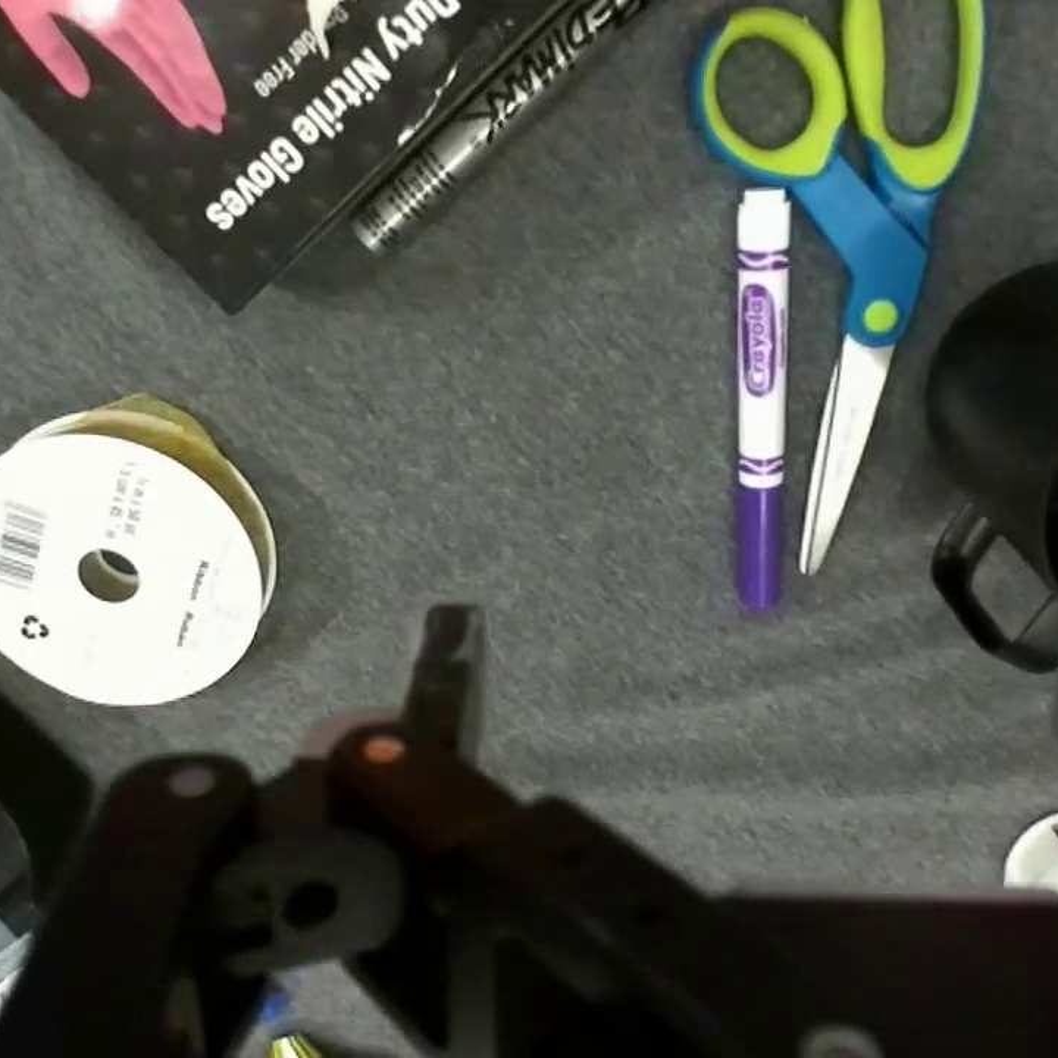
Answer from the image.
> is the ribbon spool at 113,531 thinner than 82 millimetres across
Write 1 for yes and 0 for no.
0
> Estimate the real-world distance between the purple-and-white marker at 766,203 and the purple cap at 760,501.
97 millimetres
